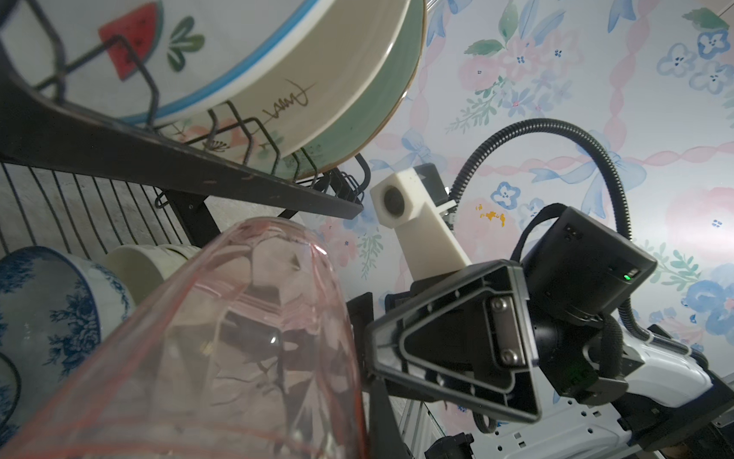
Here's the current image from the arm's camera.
### From the viewpoint of this shot, is the spot at x=377, y=161 under 0.4 m away?
No.

### What's farther from the viewpoint: the spot at x=495, y=454 or the spot at x=484, y=52?
That would be the spot at x=484, y=52.

### Would you say the spot at x=692, y=64 lies more than 0.3 m from where the camera is?
Yes.

### Could you estimate how much farther the spot at x=602, y=129 is from the camera than the spot at x=479, y=405?
Around 0.527 m, I think.

### Please report the distance between the lens and the spot at x=695, y=144.
Estimated at 0.594 m.

### Roughly how far is the spot at x=602, y=129 from the spot at x=377, y=161 in the actual scene?
About 0.512 m, straight-line.

### Estimate how far the spot at x=692, y=64 lies from the spot at x=479, y=405 in the physical scene.
0.853 m

